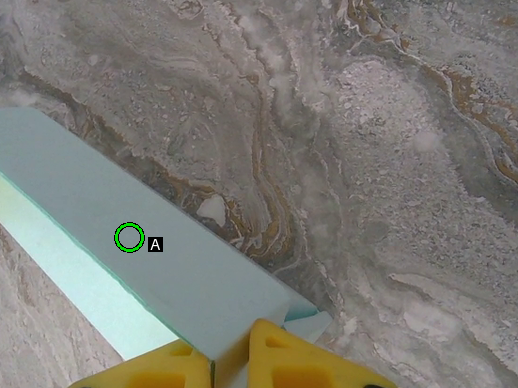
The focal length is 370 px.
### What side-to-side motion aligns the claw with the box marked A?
left 3.0 cm

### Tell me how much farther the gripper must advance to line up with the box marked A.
about 2.9 cm

